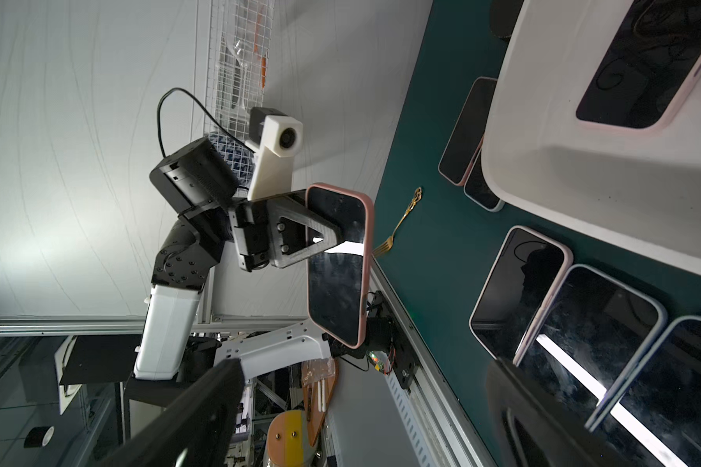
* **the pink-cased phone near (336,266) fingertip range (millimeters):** 142
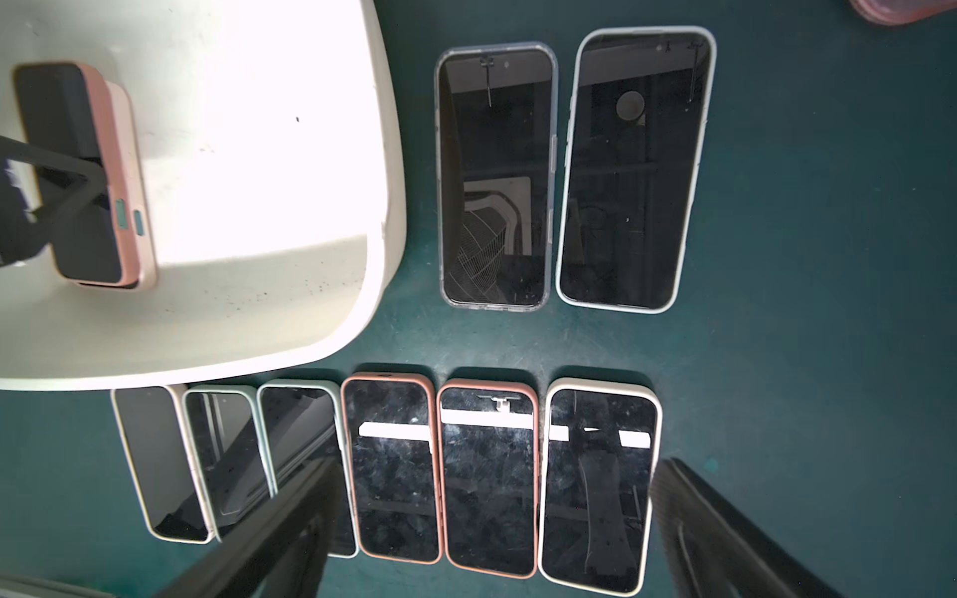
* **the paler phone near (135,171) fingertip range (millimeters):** 350
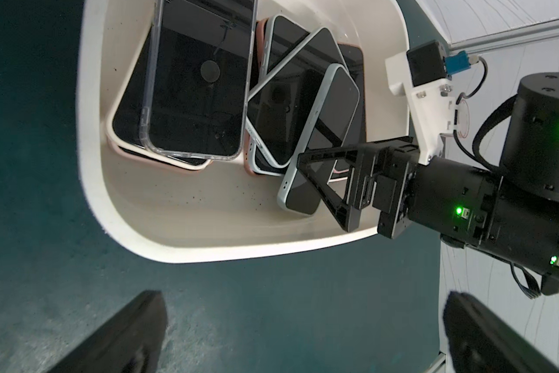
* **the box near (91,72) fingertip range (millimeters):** 139
